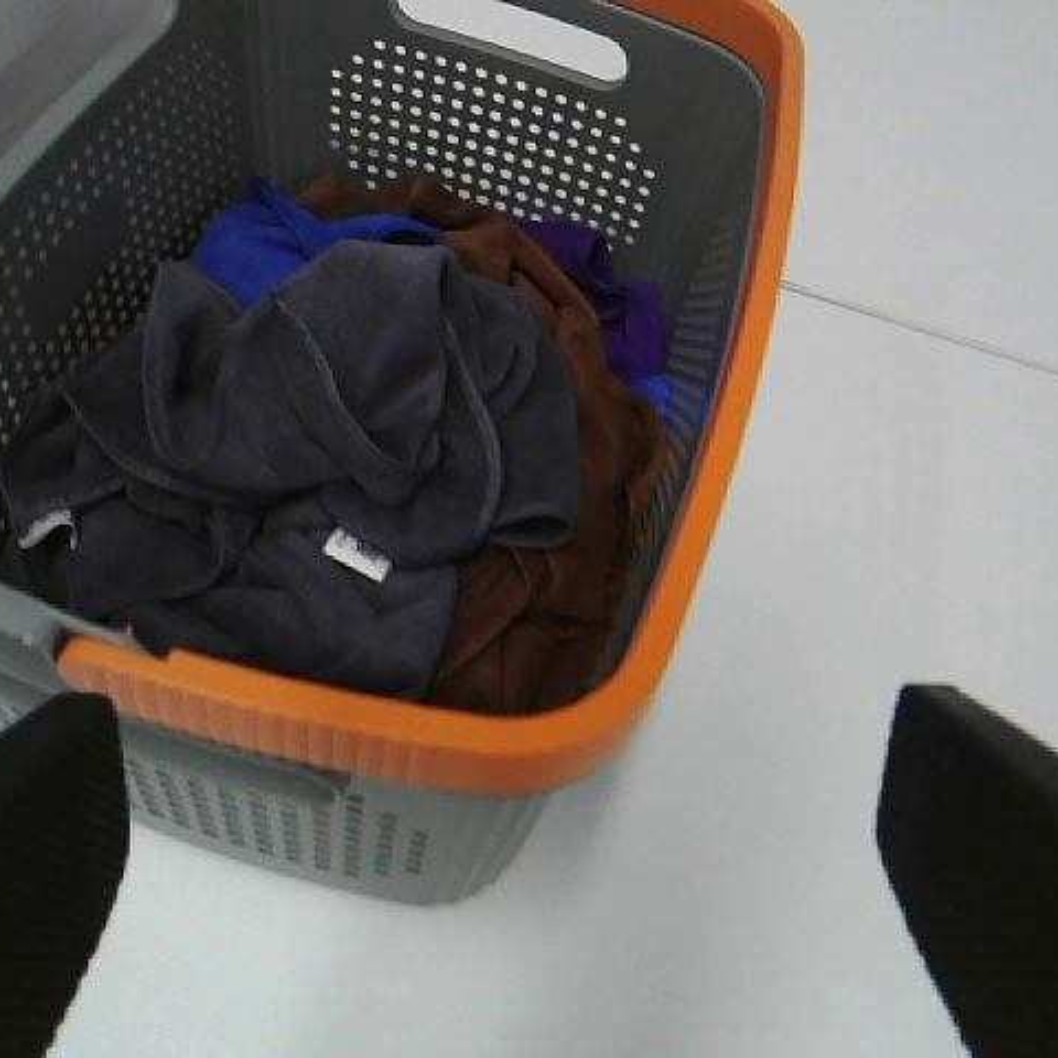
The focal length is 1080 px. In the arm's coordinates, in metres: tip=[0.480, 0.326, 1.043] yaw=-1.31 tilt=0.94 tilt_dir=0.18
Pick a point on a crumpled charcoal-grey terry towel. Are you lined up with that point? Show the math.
Crumpled charcoal-grey terry towel: pixel (298, 472)
Where the gripper would land if it went straight down: (377, 1054)
Error right in the image ≈ -0.047 m
Error up in the image ≈ 0.188 m
Image right, in the arm's axes = (cos(yaw), sin(yaw)) = (cos(-1.31), sin(-1.31)) = (0.258, -0.966)
Image up, in the arm's axes = (-sin(yaw), cos(yaw)) = (0.966, 0.258)
Move = error right × image right + error up × image up = -0.047 × (0.258, -0.966) + 0.188 × (0.966, 0.258) = (0.169, 0.094) m
New position = tip + move = (0.480, 0.326) + (0.169, 0.094) = (0.649, 0.420) m
Distance to move = √(0.169² + 0.094²) = 0.193 m
Lined up (within 0.02 m)? 0.193 ≥ 0.02, so no
